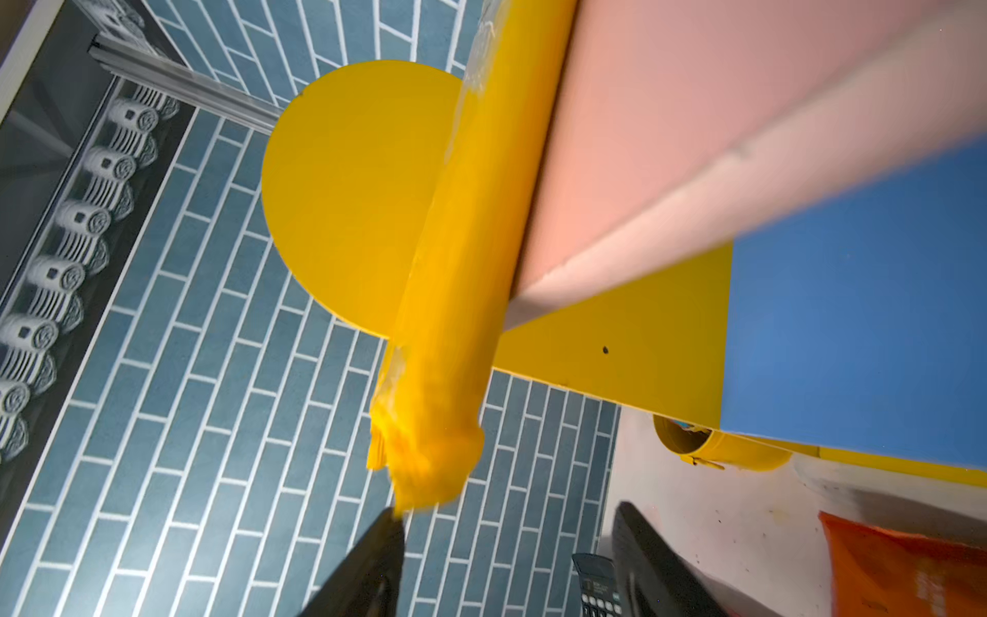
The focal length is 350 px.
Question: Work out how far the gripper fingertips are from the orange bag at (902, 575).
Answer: Approximately 13.7 inches

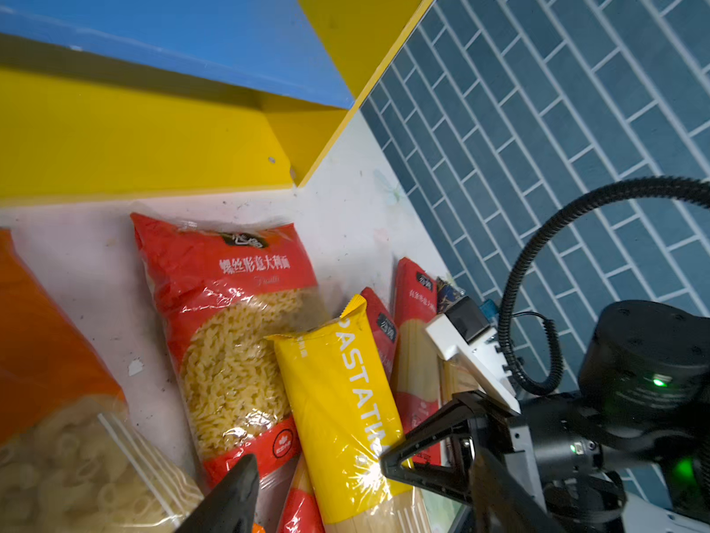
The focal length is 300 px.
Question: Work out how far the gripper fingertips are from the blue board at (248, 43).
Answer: Approximately 12.3 inches

